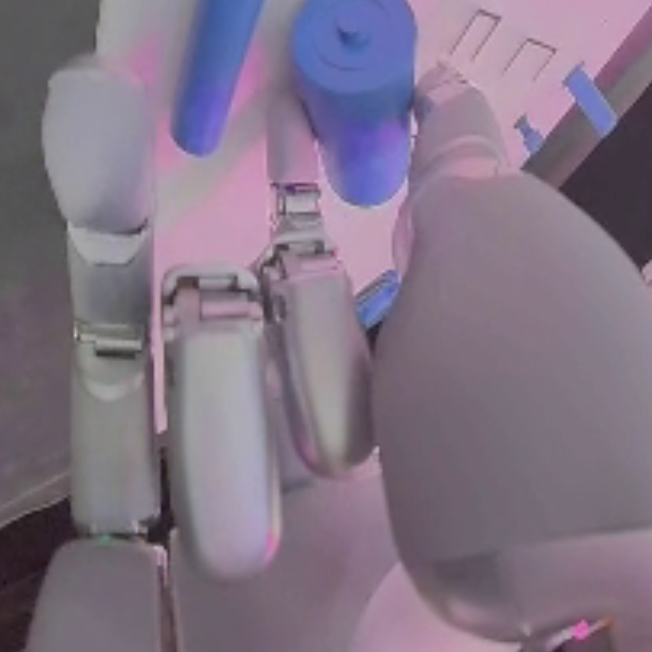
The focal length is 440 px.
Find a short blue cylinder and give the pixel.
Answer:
(361, 81)

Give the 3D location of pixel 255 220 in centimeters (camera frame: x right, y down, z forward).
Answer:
(-3.0, -3.5, 17.7)

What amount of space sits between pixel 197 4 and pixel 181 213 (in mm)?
74

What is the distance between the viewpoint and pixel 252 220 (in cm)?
17.6

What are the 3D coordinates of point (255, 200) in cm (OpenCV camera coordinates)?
(-2.8, -3.8, 16.5)

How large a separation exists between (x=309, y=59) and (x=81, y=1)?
5.6 centimetres

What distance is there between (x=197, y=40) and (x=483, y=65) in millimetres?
116

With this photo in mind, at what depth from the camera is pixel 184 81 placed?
90 mm

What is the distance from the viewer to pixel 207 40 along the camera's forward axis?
0.264 ft

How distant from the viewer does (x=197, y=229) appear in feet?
0.521

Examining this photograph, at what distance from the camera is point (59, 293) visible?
0.484ft

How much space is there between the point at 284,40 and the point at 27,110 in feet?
0.227

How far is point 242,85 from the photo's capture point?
114 mm

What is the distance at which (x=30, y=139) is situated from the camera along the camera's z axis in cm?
9.3

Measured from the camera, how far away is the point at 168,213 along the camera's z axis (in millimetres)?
141
